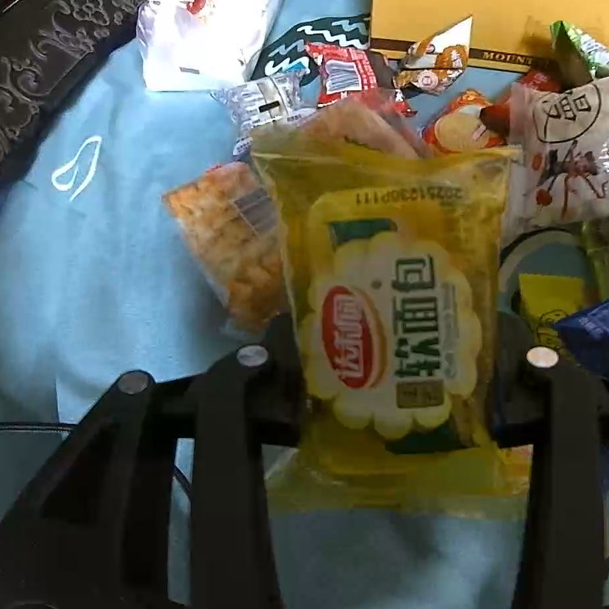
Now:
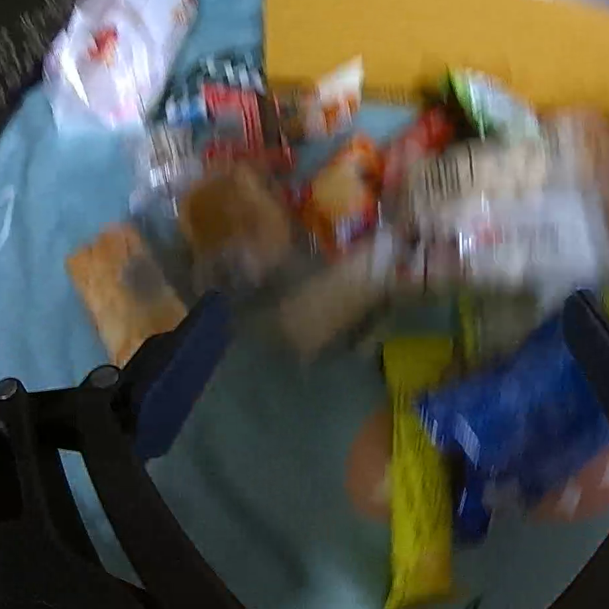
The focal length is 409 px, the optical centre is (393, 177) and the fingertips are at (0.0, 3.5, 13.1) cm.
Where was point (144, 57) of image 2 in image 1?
[244, 15]
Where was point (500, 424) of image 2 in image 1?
out of view
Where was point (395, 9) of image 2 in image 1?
out of view
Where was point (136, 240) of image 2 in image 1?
[248, 174]
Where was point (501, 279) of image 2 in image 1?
out of view
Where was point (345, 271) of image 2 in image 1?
[481, 199]
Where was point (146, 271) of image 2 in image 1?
[265, 200]
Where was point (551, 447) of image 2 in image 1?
out of view
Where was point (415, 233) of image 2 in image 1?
[547, 161]
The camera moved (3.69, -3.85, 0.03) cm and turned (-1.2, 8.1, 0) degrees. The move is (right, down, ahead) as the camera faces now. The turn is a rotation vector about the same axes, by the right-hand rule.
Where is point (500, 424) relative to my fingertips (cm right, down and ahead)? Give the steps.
Match in image 1: out of view, so can't triangulate
Depth by eye ≈ 13.3 cm
Right of the camera ≈ 4.1 cm
Down from the camera ≈ 9.5 cm
From the fingertips = (right, down, depth) − fingertips = (4.1, 9.5, 13.3) − (0.0, 3.5, 13.1) = (4.1, 6.0, 0.2) cm
Would the fingertips close on that exact spot? no
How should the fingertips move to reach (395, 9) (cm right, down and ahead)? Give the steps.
Match in image 1: out of view, so can't triangulate
Depth by eye ≈ 25.1 cm
Right of the camera ≈ 0.1 cm
Down from the camera ≈ -11.0 cm
From the fingertips = (right, down, depth) − fingertips = (0.1, -11.0, 25.1) − (0.0, 3.5, 13.1) = (0.1, -14.5, 12.0) cm
Would the fingertips close on that exact spot? no
